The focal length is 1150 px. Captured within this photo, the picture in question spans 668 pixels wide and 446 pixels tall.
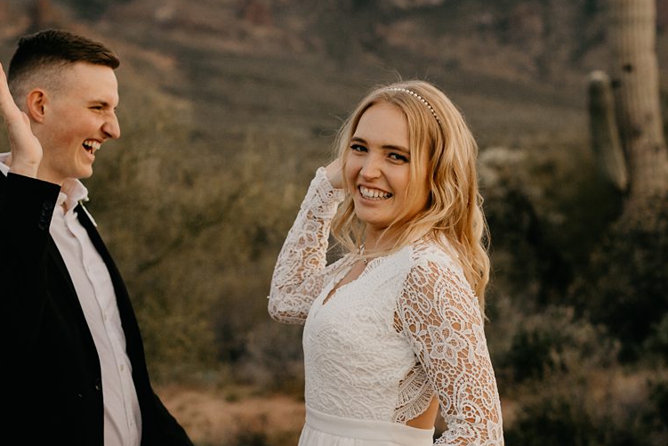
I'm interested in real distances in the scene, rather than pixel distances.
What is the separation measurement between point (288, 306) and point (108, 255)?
1.76ft

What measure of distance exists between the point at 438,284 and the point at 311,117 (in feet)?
160

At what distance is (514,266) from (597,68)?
60548 millimetres

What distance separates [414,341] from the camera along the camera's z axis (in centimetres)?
257

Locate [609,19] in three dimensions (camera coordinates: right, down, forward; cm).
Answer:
(287, -212, 1207)

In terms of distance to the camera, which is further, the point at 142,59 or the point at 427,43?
the point at 427,43

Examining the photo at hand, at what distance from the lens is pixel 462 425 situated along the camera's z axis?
8.14ft

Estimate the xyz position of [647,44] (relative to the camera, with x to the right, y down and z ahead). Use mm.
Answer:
(3260, -1852, 12067)

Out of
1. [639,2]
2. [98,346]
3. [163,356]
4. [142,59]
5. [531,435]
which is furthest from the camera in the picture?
[142,59]

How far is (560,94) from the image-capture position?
6405cm

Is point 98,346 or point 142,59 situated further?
point 142,59

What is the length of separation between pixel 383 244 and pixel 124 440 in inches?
34.2

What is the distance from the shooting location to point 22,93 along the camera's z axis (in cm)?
279

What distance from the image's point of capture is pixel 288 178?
50.3 ft

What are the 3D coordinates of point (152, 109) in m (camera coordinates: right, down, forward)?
(-1.59, -1.00, 9.98)

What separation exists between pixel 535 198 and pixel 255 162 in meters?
3.31

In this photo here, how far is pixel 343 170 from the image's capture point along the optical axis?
2826 millimetres

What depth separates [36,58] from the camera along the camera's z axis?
279 cm

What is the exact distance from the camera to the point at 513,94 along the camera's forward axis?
62986 millimetres

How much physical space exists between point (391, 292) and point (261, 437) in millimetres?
6347

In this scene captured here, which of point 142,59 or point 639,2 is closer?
point 639,2

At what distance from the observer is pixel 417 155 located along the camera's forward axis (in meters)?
2.67

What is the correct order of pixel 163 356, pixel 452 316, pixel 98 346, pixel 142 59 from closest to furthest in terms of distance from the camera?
1. pixel 452 316
2. pixel 98 346
3. pixel 163 356
4. pixel 142 59
